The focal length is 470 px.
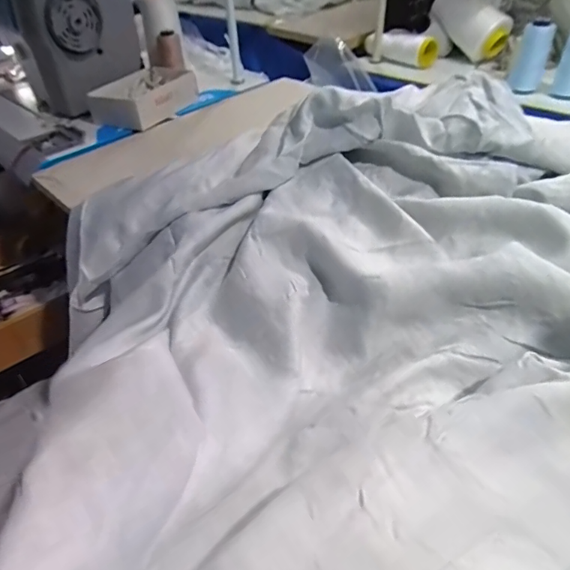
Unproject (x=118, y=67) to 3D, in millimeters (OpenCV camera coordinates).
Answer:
(-320, -415, 895)

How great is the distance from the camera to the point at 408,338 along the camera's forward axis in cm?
40.5

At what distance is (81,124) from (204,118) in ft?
0.737

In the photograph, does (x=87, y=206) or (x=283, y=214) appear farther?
(x=87, y=206)

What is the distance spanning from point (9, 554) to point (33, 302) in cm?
86.8

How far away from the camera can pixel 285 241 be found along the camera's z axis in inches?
17.95

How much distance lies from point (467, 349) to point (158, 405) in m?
0.252

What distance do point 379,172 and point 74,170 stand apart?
18.81 inches

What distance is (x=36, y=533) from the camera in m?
0.151

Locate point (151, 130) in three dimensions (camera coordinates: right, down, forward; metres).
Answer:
(-0.233, -0.270, 0.816)

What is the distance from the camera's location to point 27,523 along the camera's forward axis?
6.06 inches

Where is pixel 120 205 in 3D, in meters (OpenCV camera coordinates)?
(-0.202, -0.097, 0.564)

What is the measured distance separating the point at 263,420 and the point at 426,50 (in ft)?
3.103

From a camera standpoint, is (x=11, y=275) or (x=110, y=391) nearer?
(x=110, y=391)

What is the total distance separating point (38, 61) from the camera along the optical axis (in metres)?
0.827

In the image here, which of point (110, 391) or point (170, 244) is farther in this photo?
point (170, 244)

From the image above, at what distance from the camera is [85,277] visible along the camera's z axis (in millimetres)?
514

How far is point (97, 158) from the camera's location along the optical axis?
76.2 centimetres

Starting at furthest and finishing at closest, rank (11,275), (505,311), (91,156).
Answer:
(11,275), (91,156), (505,311)

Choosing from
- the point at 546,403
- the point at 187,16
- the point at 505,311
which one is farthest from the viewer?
the point at 187,16

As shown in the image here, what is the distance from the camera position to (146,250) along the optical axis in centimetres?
51.1

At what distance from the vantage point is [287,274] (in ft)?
1.432

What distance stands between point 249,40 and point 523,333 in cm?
103.6
